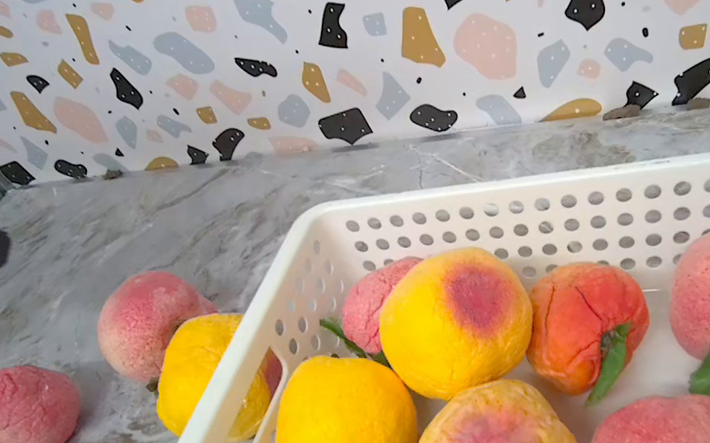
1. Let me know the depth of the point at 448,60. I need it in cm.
53.5 cm.
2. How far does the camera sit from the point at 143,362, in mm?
380 mm.
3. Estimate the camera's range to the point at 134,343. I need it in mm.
378 mm.
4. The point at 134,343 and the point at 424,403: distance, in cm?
19.5 cm.
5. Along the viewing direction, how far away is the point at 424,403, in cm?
28.9 cm.
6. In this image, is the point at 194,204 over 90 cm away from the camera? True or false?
False.
